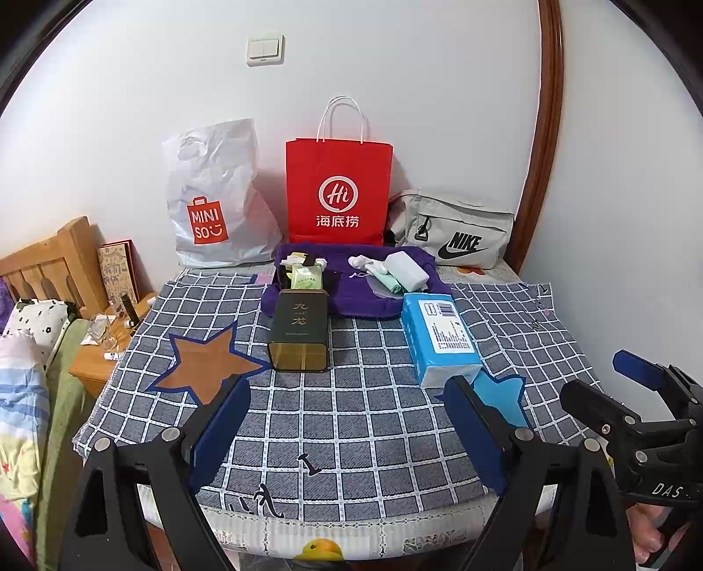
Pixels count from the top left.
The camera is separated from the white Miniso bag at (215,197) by 0.446 m.
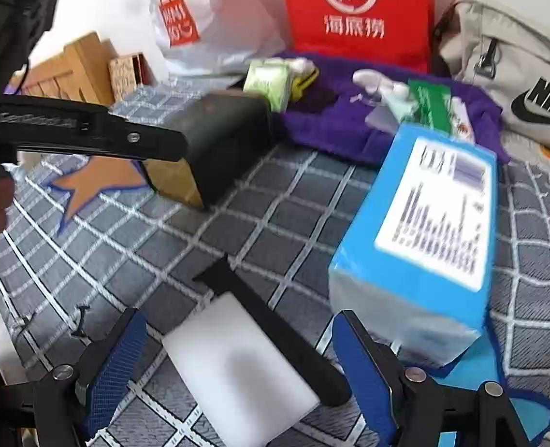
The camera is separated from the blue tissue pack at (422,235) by 0.147 m.
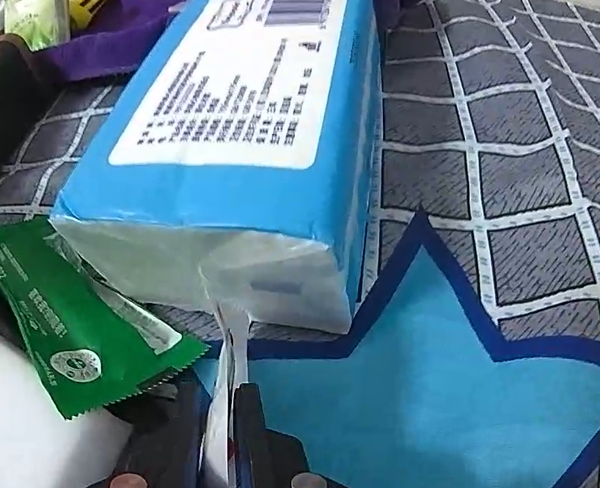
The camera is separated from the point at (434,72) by 0.226 m.
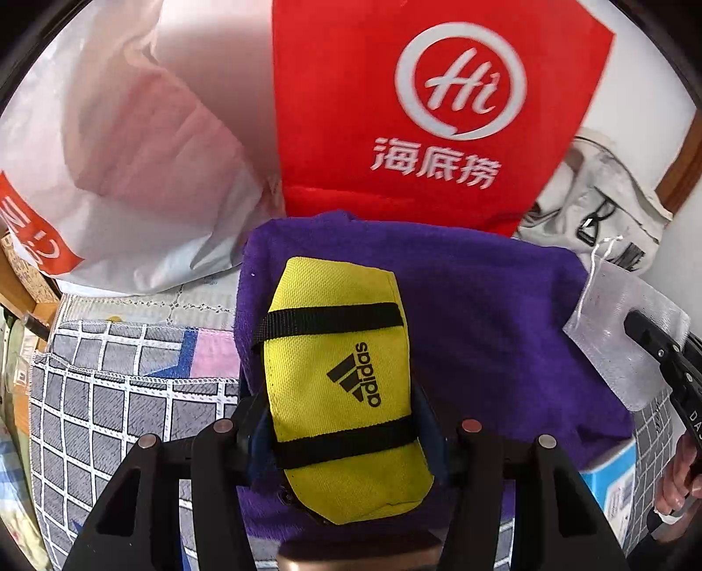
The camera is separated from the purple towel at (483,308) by 0.207 m.
